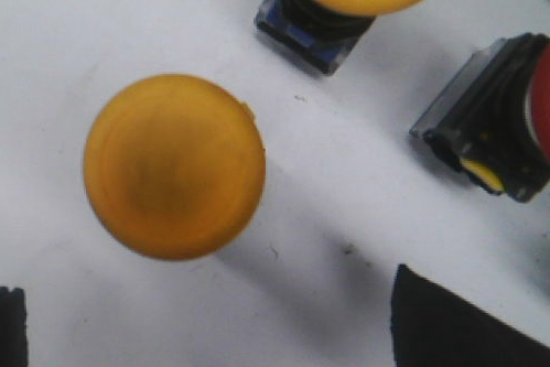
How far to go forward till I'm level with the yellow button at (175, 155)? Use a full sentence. The gripper's remaining advance to be level with the yellow button at (175, 155) is 1.0 cm.
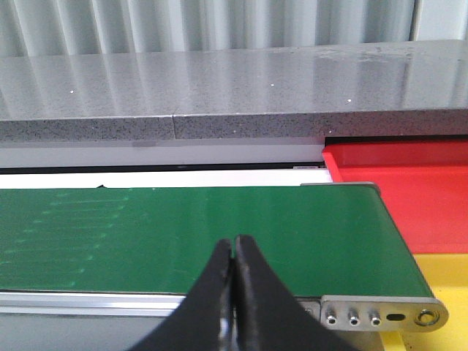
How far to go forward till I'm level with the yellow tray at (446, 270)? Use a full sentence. The gripper's remaining advance to be level with the yellow tray at (446, 270) is 16.7 cm.
